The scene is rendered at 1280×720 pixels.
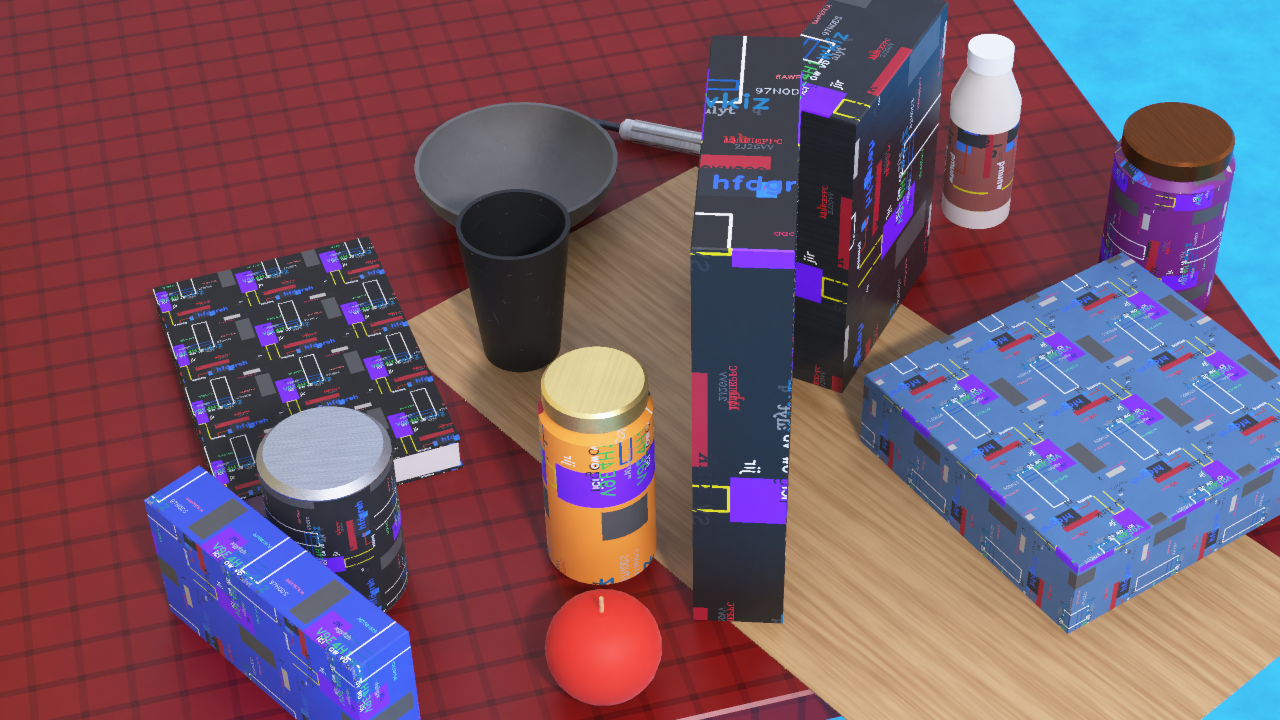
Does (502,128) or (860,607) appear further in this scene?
(502,128)

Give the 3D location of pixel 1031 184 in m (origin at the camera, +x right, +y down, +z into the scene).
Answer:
(0.275, -0.123, 1.550)

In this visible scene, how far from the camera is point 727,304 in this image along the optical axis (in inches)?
43.04

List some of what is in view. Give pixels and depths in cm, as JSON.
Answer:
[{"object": "jar", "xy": [598, 465], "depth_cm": 120.2}]

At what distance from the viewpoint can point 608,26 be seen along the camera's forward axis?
1.712 meters

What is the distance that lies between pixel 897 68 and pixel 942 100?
34.3 centimetres

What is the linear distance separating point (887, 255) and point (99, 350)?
0.514 m

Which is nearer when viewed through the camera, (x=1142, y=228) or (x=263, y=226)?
(x=1142, y=228)

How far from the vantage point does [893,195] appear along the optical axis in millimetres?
1362

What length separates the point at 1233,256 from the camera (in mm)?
2652

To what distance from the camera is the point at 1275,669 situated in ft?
7.125

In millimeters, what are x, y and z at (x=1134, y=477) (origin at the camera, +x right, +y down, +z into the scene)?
(280, 67, 1250)

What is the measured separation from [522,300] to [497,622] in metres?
0.216

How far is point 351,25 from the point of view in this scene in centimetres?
172.0

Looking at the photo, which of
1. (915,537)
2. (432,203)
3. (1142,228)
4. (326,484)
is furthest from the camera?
(432,203)

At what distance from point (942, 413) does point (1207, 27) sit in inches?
74.61

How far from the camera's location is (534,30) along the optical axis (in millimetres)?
1710

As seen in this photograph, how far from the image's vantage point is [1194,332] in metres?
1.342
